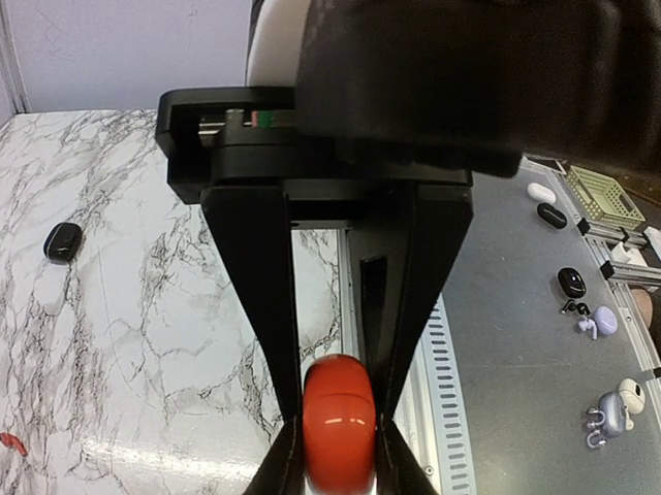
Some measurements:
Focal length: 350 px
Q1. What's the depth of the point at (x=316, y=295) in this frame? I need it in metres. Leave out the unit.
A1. 0.375

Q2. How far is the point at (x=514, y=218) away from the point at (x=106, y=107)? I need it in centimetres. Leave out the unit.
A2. 83.2

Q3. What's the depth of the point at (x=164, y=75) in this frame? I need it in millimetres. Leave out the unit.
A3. 554

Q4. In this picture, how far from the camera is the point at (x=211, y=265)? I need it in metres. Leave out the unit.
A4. 0.372

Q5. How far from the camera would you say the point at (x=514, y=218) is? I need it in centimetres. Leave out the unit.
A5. 55.1

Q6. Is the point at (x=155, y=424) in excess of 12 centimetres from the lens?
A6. Yes

